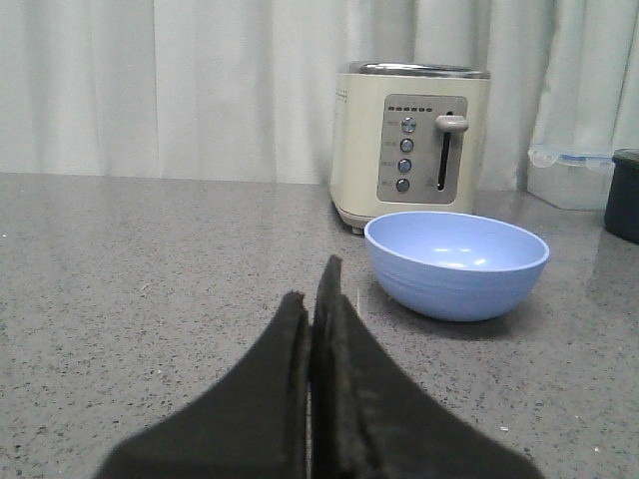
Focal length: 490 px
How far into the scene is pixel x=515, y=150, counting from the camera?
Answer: I'd say 77.8 centimeters.
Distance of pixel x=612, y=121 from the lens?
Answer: About 74.1 centimeters from the camera.
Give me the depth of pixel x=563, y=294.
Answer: Maybe 41.5 centimeters.
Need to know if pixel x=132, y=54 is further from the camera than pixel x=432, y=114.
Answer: Yep
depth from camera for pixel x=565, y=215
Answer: Its depth is about 65.5 centimeters.
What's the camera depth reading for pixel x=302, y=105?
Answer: Approximately 74.4 centimeters.
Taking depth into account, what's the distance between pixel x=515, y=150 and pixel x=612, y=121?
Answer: That's roughly 13.9 centimeters.
